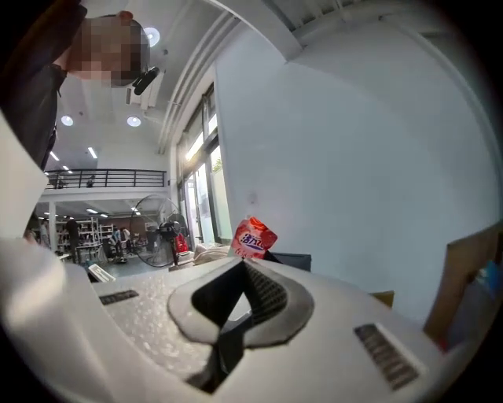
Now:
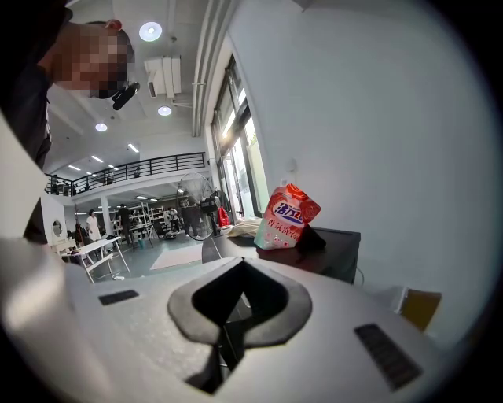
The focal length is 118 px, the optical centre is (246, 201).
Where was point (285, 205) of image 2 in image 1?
[249, 235]
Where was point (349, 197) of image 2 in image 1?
[300, 225]
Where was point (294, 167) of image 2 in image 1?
[254, 199]
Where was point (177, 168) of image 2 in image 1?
[134, 184]
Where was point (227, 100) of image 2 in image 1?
[197, 125]
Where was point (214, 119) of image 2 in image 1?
[181, 140]
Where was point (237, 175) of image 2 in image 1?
[198, 199]
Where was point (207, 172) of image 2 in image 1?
[165, 193]
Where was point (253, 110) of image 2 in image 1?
[222, 141]
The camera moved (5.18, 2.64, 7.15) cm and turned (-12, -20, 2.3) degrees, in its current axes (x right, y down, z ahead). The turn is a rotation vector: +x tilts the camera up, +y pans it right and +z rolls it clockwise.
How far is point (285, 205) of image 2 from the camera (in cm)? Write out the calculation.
In image 1: (249, 235)
Lens distortion: small
Without the rotation = (249, 235) rotated by (12, 20, -2.3) degrees = (293, 210)
Disparity in x = 293 - 285 = 8 px, too small to triangulate
Depth: about 43.4 cm
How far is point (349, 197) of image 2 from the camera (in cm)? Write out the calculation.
In image 1: (300, 225)
Lens distortion: too large to triangulate
Depth: about 53.6 cm
